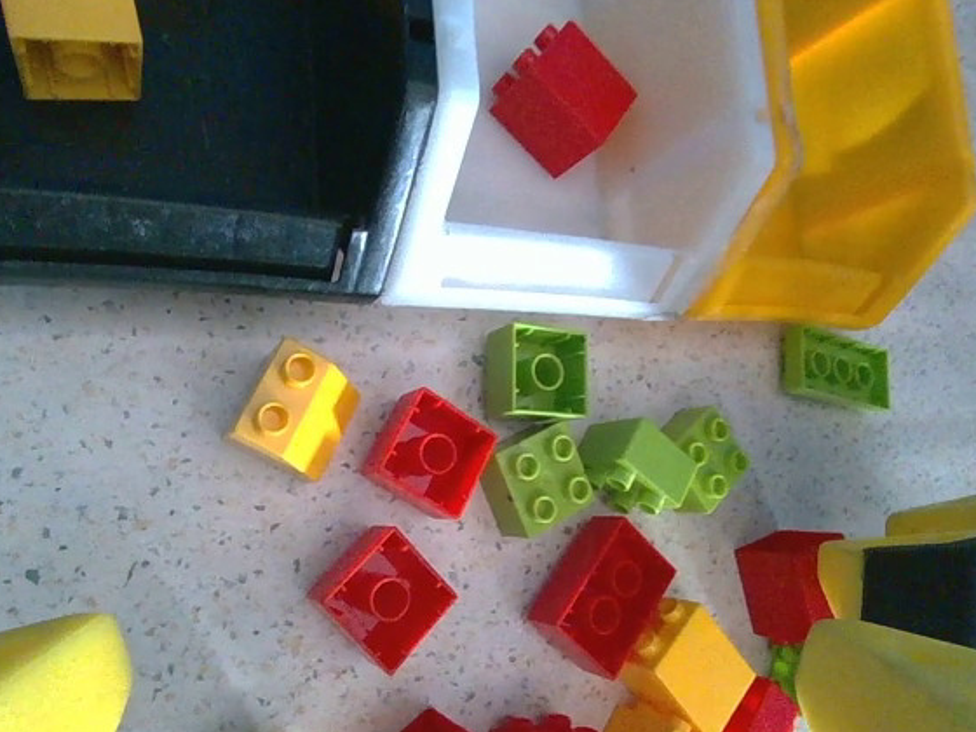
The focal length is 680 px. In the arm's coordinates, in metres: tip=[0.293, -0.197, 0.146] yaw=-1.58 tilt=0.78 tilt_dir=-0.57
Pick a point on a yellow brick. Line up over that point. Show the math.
Yellow brick: at (70, 37)
Spot straight below the gripper: (264, 578)
Error right in the image ≈ -0.063 m
Error up in the image ≈ 0.141 m
Image right, in the arm's axes = (cos(yaw), sin(yaw)) = (cos(-1.58), sin(-1.58)) = (-0.009, -1.000)
Image up, in the arm's axes = (-sin(yaw), cos(yaw)) = (1.000, -0.009)
Move = error right * image right + error up * image up = -0.063 * (-0.009, -1.000) + 0.141 * (1.000, -0.009) = (0.142, 0.062) m
Target = tip + move = (0.293, -0.197) + (0.142, 0.062) = (0.435, -0.135) m
Length of the move = sqrt(0.142^2 + 0.062^2) = 0.155 m
Lined up before moving (within 0.02 m)? 0.155 >= 0.02, so no
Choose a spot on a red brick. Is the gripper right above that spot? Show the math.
Red brick: at (562, 98)
Spot straight below the gripper: (264, 578)
Error right in the image ≈ 0.090 m
Error up in the image ≈ 0.168 m
Image right, in the arm's axes = (cos(yaw), sin(yaw)) = (cos(-1.58), sin(-1.58)) = (-0.009, -1.000)
Image up, in the arm's axes = (-sin(yaw), cos(yaw)) = (1.000, -0.009)
Move = error right * image right + error up * image up = 0.090 * (-0.009, -1.000) + 0.168 * (1.000, -0.009) = (0.167, -0.092) m
Target = tip + move = (0.293, -0.197) + (0.167, -0.092) = (0.460, -0.289) m
Length of the move = sqrt(0.167^2 + (-0.092)^2) = 0.191 m
Lined up (within 0.02 m)? 0.191 >= 0.02, so no
